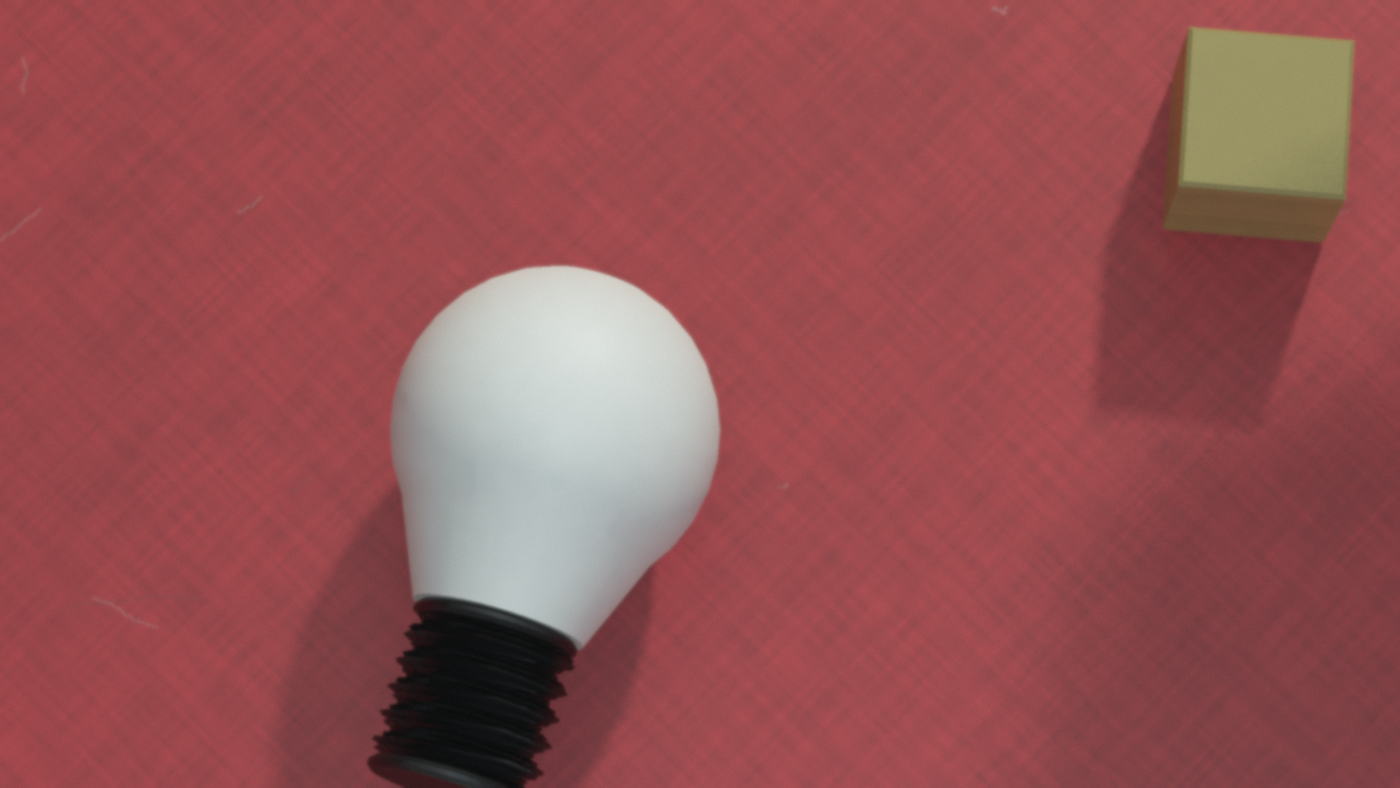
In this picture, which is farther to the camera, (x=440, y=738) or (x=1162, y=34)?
(x=1162, y=34)

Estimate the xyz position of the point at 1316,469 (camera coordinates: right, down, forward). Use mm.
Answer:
(95, 12, 670)

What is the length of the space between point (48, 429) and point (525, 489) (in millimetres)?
90

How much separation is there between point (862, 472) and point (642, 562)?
0.158ft

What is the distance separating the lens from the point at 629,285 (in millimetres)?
644

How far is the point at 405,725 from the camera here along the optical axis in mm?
633

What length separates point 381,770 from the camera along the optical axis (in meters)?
0.632

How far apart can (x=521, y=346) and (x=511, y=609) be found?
3.8 cm

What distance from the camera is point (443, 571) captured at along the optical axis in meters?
0.630

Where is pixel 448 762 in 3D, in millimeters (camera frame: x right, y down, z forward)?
(-36, 53, 627)

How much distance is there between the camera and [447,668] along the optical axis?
0.631m

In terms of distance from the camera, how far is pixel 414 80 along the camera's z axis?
68.5 cm

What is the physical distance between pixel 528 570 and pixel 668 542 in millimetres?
25

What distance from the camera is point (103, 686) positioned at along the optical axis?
66.3 cm

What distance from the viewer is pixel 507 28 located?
2.255 ft

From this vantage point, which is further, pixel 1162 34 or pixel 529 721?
pixel 1162 34
